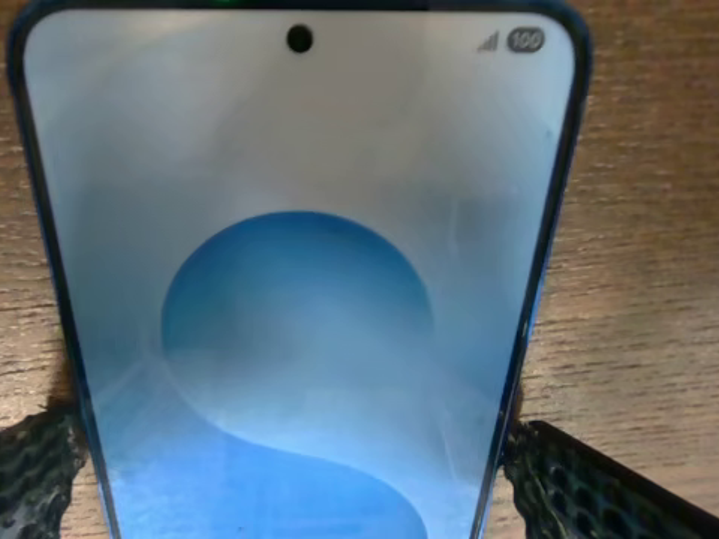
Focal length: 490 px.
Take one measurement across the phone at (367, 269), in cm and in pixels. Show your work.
Actual size ≈ 7.6 cm
Edge pixels: (53, 269), (542, 269)
Size in pixels = 542 − 53 = 489 px
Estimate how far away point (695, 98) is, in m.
0.074
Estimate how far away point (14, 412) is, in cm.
9.5
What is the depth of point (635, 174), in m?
0.078
